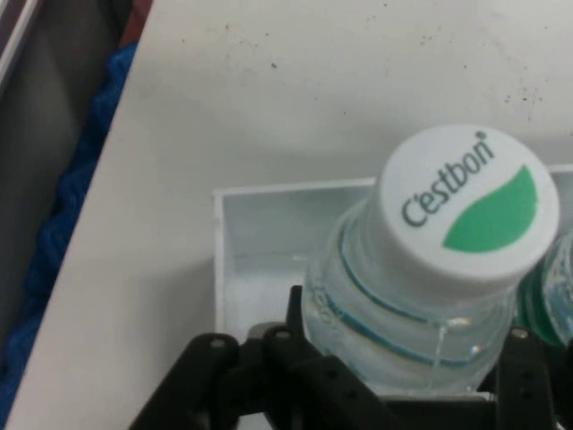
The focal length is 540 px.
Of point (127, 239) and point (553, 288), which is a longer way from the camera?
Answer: Point (127, 239).
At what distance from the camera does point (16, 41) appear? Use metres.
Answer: 0.452 m.
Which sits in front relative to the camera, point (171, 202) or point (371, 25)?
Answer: Point (171, 202).
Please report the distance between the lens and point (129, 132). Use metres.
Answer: 0.335 m.
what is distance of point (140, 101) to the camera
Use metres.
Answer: 0.344 m.
